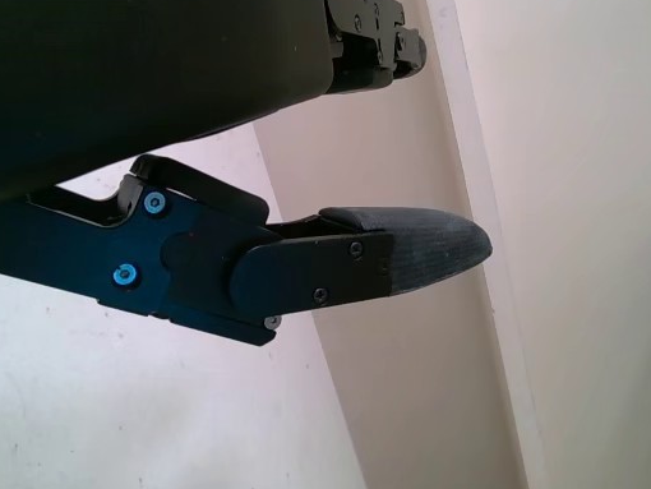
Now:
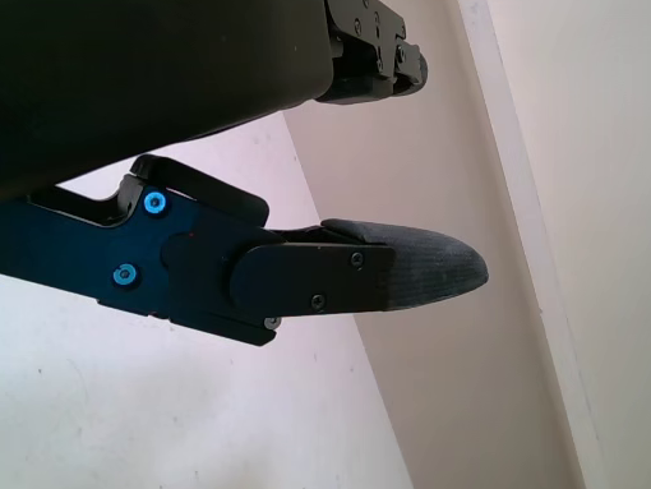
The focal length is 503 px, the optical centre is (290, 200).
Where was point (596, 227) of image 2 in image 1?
[550, 234]
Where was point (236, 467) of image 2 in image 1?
[184, 472]
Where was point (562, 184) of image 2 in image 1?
[520, 190]
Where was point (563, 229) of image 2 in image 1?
[519, 234]
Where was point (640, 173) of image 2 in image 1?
[593, 182]
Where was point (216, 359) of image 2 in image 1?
[166, 364]
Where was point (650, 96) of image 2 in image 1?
[607, 108]
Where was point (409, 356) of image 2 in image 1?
[365, 353]
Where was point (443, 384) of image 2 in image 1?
[398, 381]
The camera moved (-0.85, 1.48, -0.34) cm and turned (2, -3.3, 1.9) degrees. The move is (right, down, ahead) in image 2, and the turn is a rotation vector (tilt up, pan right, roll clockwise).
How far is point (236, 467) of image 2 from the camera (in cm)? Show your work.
Match in image 1: (184, 472)
Lens distortion: small
Without the rotation = (184, 472) rotated by (-2, 3.3, -1.9) degrees = (222, 495)
Disparity in y = 495 - 467 = 28 px
Pixels from centre = 495 - 200 = 295 px
Depth = (focal length × move down - pixels from centre × move ahead) / disparity = (503 × 1.48 - 295 × (-0.34)) / 28 = (744.44 - (-100.3)) / 28 = 844.74 / 28 = 30.2 cm
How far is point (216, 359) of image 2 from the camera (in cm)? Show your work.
Match in image 1: (166, 364)
Lens distortion: small
Without the rotation = (166, 364) rotated by (-2, 3.3, -1.9) degrees = (201, 385)
Disparity in y = 385 - 359 = 26 px
Pixels from centre = 385 - 200 = 185 px
Depth = (focal length × move down - pixels from centre × move ahead) / disparity = (503 × 1.48 - 185 × (-0.34)) / 26 = (744.44 - (-62.9)) / 26 = 807.34 / 26 = 31.1 cm
